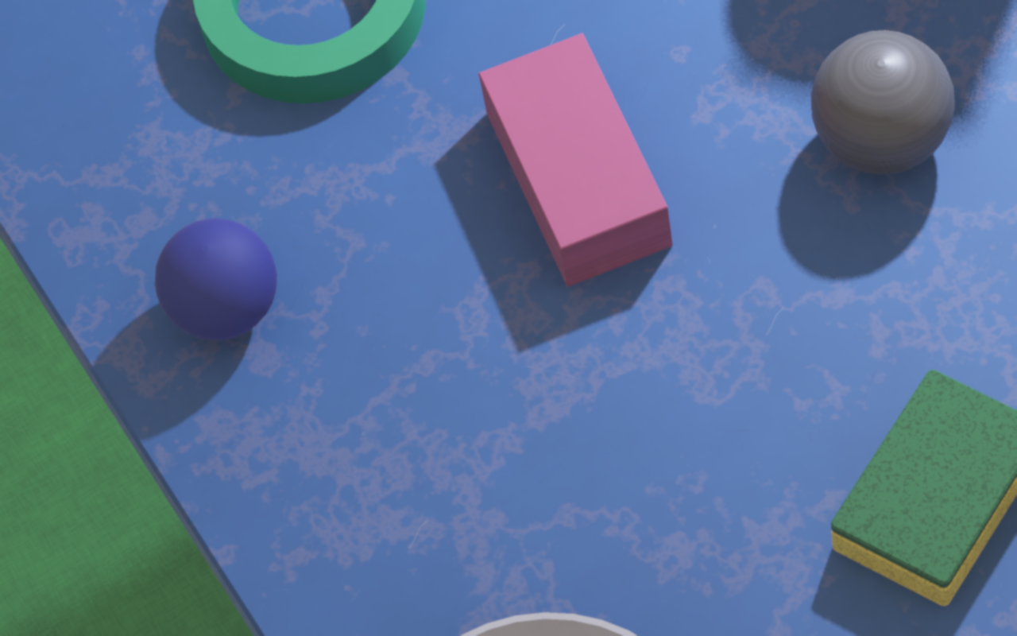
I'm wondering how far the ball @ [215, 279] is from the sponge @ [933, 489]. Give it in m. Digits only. 0.34
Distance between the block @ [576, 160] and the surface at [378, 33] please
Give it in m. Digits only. 0.13
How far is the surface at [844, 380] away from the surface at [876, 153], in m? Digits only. 0.11
